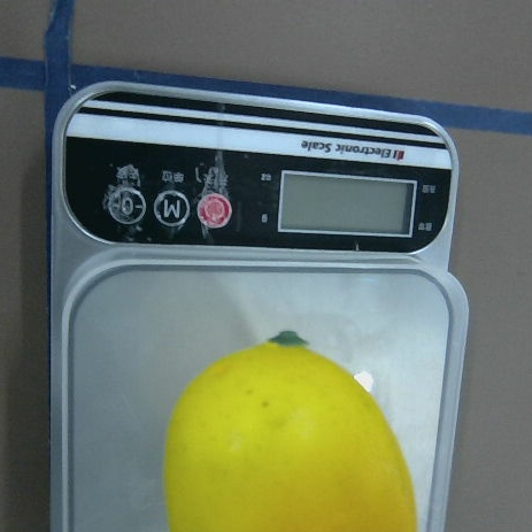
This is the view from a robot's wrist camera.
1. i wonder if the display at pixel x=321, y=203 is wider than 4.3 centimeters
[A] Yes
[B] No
B
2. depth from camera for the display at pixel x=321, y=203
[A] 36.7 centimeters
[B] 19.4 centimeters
B
